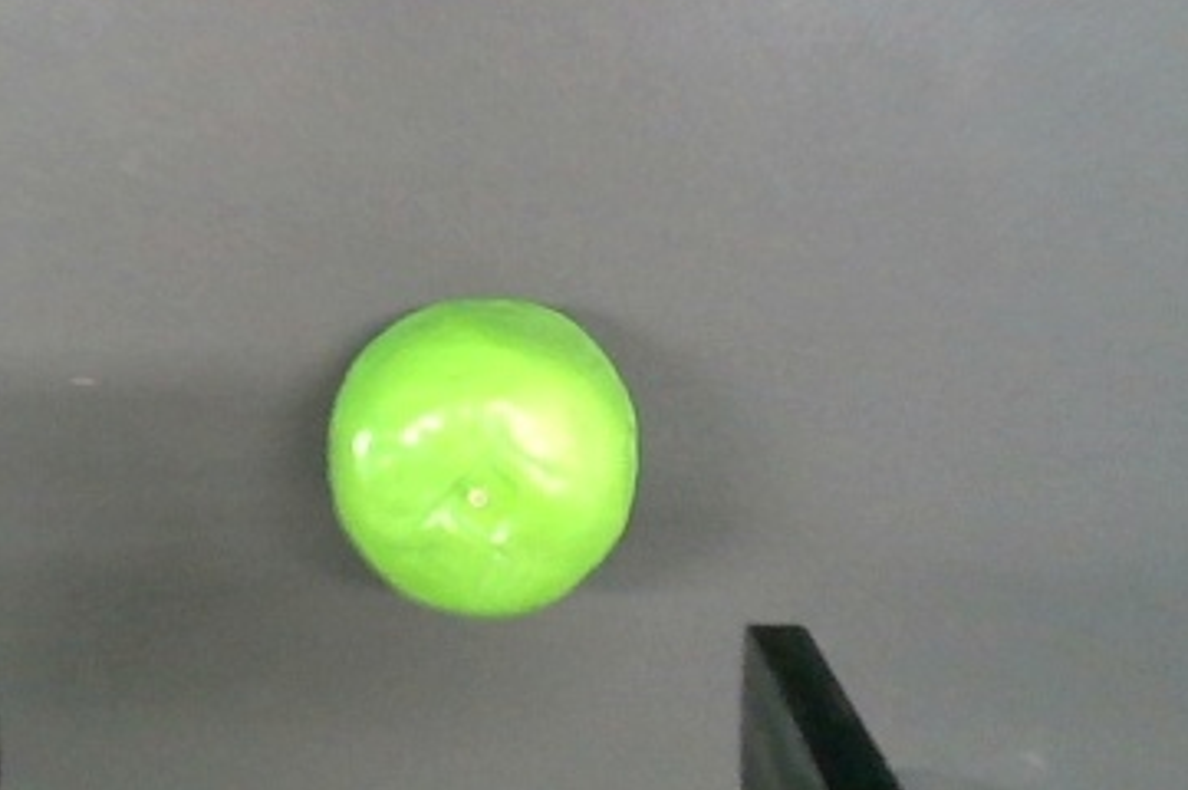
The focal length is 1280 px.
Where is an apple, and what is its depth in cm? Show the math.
Pixel: (485, 459)
Endpoints: (483, 301), (483, 617)
Span in the image = 617 - 301 = 316 px
Real span: about 7.4 cm
Depth = focal length * real span / span in the image = 1280 * 7.4 / 316 = 30.0 cm
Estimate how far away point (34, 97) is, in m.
0.36
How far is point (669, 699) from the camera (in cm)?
36.2
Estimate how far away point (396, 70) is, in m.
0.35
